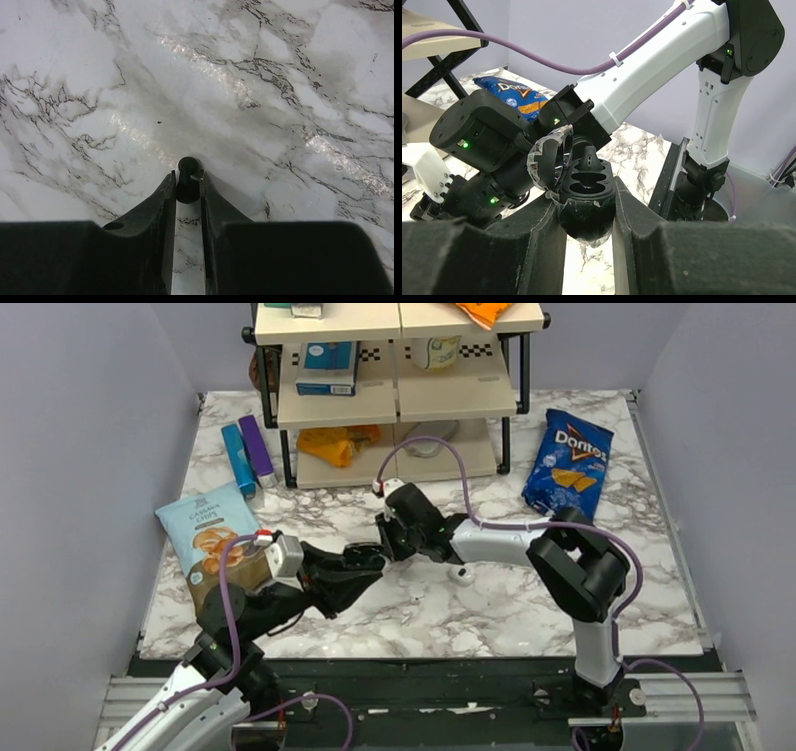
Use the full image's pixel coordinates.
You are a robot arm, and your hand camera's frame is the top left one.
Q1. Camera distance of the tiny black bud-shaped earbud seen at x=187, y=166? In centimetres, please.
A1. 14.8 centimetres

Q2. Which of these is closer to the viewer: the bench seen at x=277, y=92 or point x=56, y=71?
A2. The bench seen at x=277, y=92

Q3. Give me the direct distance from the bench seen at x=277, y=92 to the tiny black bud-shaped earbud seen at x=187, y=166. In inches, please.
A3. 2.7 inches

